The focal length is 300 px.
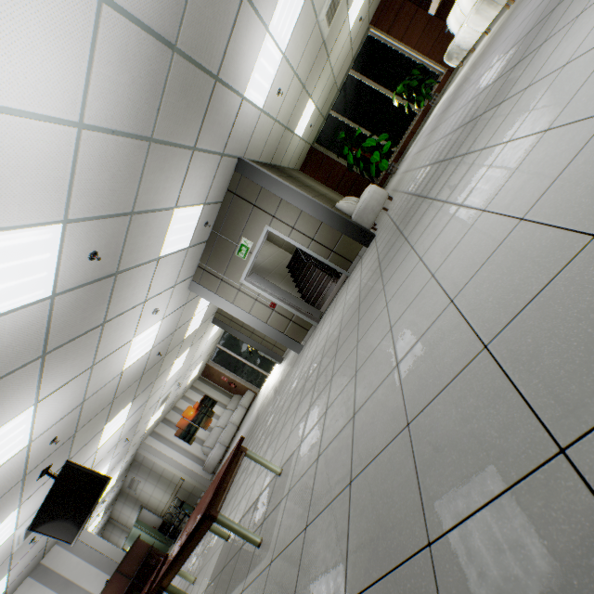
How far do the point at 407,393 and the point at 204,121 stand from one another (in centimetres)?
472

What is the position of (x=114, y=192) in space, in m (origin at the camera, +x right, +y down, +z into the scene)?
(-2.20, -1.26, 3.58)

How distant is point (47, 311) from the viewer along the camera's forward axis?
3.62 meters

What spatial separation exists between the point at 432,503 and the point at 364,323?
2192mm

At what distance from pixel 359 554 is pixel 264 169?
6.55 m

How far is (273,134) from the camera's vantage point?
727 cm

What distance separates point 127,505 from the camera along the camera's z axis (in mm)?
13906

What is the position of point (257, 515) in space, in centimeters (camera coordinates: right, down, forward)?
(-39, 216, 293)

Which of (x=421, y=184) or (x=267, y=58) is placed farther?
(x=267, y=58)

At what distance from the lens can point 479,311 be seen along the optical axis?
1.34 metres

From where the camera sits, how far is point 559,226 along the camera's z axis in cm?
115

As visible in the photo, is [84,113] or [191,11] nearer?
[84,113]

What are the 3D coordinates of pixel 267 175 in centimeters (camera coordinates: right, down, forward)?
(-61, -253, 621)

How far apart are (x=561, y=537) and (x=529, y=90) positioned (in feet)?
9.75

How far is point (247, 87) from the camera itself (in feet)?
16.6

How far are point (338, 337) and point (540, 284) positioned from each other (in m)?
3.02

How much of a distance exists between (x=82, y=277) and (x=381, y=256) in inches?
159

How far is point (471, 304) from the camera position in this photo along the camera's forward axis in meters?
1.43

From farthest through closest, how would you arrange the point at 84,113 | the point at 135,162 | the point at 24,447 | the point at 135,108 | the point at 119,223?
the point at 24,447
the point at 119,223
the point at 135,162
the point at 135,108
the point at 84,113

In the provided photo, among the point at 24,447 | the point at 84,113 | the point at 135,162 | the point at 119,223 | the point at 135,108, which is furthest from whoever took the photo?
the point at 24,447

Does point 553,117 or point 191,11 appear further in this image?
point 191,11

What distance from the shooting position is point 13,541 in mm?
6176

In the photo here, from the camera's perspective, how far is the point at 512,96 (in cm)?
261
